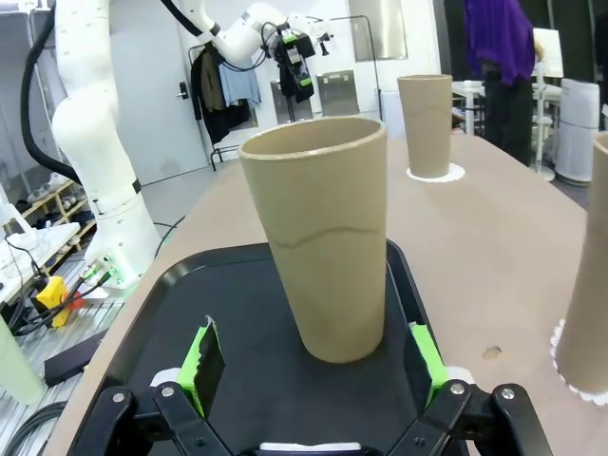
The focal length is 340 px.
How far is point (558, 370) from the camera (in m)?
0.190
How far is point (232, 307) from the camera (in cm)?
31.2
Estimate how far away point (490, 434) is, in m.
0.081
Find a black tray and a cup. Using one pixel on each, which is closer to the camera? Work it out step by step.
Black tray: pixel (279, 394), depth ≈ 22.2 cm
Cup: pixel (315, 173), depth ≈ 15.9 cm
Depths: 15.9 < 22.2
Answer: cup
